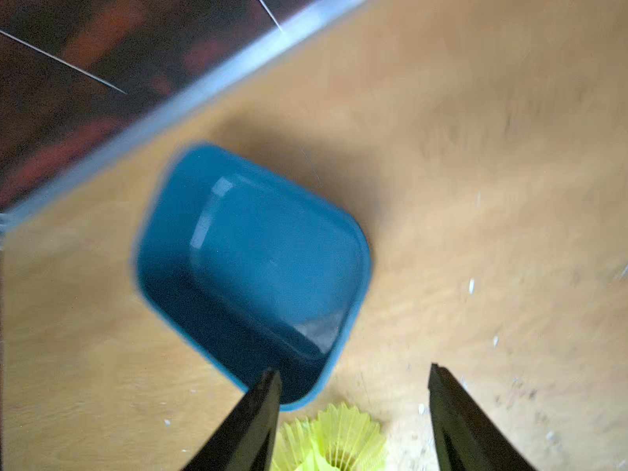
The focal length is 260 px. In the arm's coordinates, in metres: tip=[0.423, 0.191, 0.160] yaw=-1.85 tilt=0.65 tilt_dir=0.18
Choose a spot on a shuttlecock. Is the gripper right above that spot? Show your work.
Shuttlecock: pixel (349, 439)
Spot straight below the gripper: (399, 312)
Error right in the picture ≈ -0.047 m
Error up in the picture ≈ -0.108 m
Picture right, in the arm's axes = (cos(yaw), sin(yaw)) = (cos(-1.85), sin(-1.85)) = (-0.276, -0.961)
Picture up, in the arm's axes = (-sin(yaw), cos(yaw)) = (0.961, -0.276)
Move = error right × picture right + error up × picture up = -0.047 × (-0.276, -0.961) + (-0.108) × (0.961, -0.276) = (-0.091, 0.075) m
Goal = tip + move = (0.423, 0.191) + (-0.091, 0.075) = (0.332, 0.266) m
Length of the move = √((-0.091)² + 0.075²) = 0.118 m
Lined up (within 0.02 m)? 0.118 ≥ 0.02, so no
